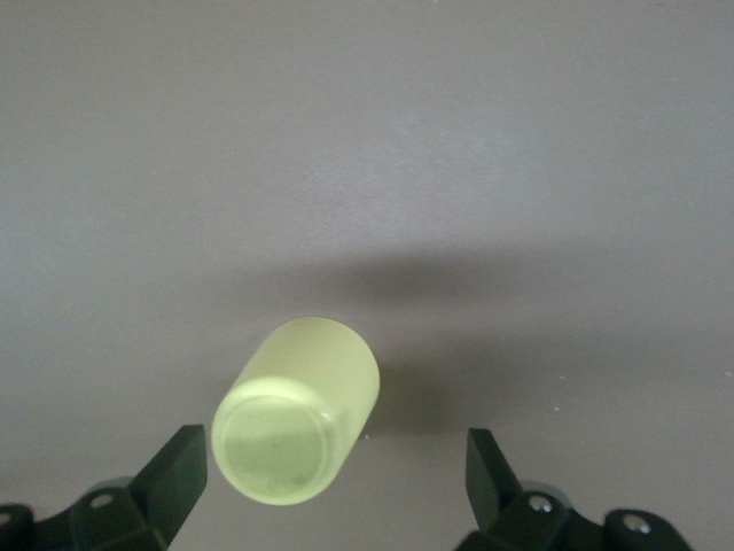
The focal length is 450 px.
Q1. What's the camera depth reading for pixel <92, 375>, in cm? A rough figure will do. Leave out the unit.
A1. 27

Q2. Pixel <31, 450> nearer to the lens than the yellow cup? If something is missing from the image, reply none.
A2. no

